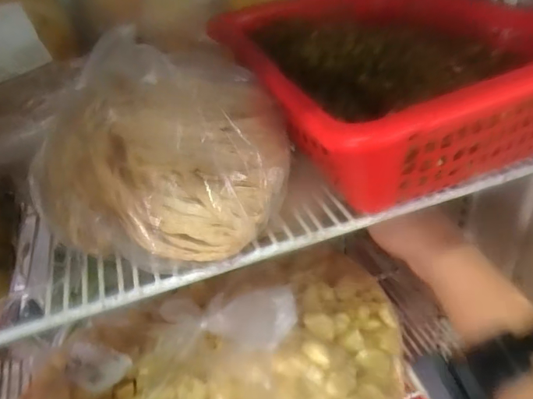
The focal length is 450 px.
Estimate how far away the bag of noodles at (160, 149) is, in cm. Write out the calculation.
Edge pixels: (61, 114), (267, 222)
Physical size ≈ 13.6 cm
Size in pixels = √((267 - 61)² + (222 - 114)²) = 233 px
Distance from the camera = focal length × physical size / size in pixels = 450 × 13.6 / 233 = 26.3 cm
